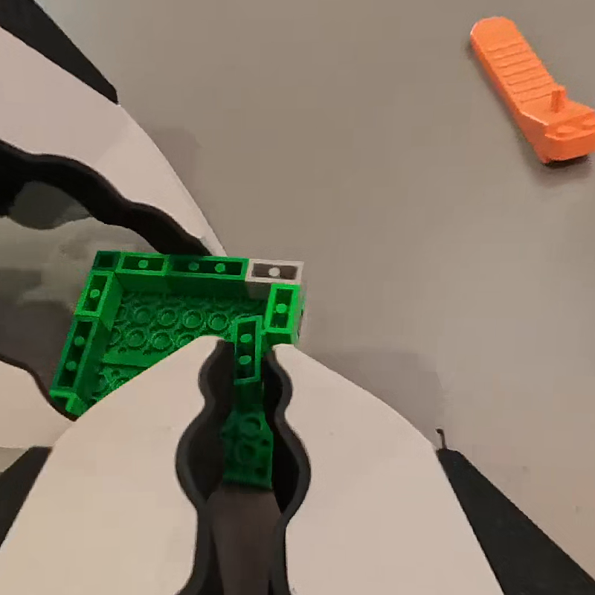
Measure how far the surface at (6, 147) and the assembly at pixel (151, 321) are from each other.
approximately 6.0 cm
Tell me how far into the scene the assembly at pixel (151, 321) sits, measured from the camera.
approximately 17.7 cm
The surface at (594, 376) is how far from the camera?
approximately 16.8 cm
Say how far the surface at (550, 157) is from the surface at (223, 529).
approximately 15.3 cm
What's the depth to the surface at (226, 443)?
approximately 15.5 cm
How far apart are the surface at (184, 592) and the surface at (226, 443) in real space, point to point?
approximately 9.0 cm
nearer the camera? the surface at (184, 592) or the surface at (6, 147)
the surface at (184, 592)
Is it the case that the surface at (550, 157) is closer to the camera than the surface at (223, 529)?
no
